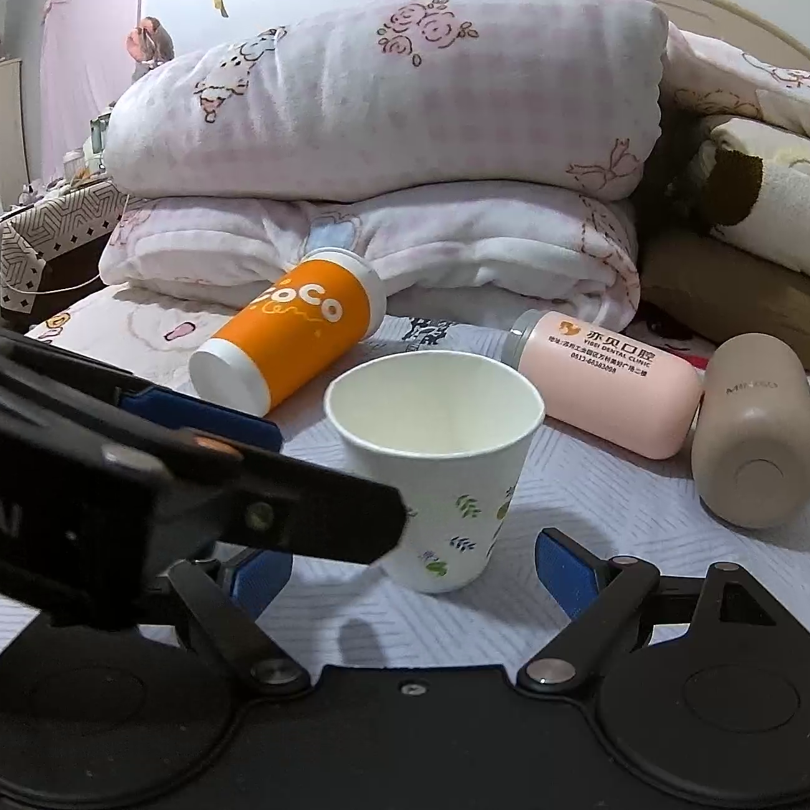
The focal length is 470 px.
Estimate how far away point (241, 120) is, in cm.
34.2
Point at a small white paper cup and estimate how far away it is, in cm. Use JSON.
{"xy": [438, 425], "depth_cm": 18.0}
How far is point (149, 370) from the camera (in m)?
0.38
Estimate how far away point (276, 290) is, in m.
0.29
